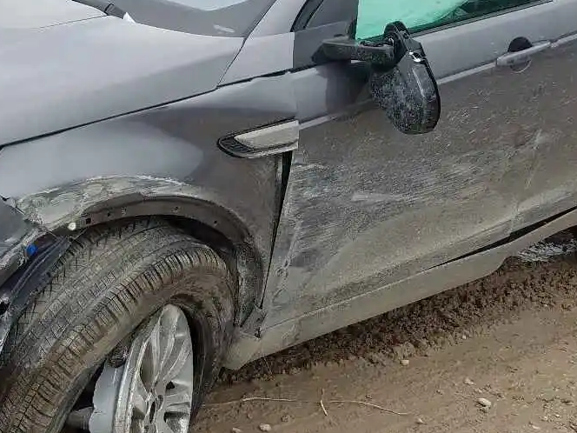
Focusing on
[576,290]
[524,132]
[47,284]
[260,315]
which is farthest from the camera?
[576,290]

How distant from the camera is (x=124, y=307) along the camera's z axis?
103 inches

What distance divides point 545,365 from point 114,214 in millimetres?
2174

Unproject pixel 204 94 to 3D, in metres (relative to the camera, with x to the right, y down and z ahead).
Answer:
(-0.21, -0.30, 2.76)

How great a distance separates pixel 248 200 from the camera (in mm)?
2912

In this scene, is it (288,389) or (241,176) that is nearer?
(241,176)

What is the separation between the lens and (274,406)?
365 centimetres

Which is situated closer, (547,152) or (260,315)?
(260,315)

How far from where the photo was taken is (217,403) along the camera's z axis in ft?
11.9

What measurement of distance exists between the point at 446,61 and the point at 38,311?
1.48m

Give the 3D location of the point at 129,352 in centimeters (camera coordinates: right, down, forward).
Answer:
(-39, 33, 272)

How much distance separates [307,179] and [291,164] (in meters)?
0.08

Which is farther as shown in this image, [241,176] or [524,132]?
[524,132]

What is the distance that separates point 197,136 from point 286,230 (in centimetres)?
46

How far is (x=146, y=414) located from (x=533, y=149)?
1706 millimetres

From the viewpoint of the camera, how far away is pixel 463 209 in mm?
3678

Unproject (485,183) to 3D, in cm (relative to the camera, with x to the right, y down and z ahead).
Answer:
(63, -11, 370)

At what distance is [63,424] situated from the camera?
270 cm

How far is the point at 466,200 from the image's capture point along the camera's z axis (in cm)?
367

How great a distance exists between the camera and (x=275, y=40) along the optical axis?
2917 mm

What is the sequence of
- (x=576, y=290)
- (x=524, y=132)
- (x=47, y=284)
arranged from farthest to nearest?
(x=576, y=290) > (x=524, y=132) > (x=47, y=284)

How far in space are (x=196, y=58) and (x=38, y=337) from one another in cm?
79

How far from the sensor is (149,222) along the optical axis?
2.74 meters
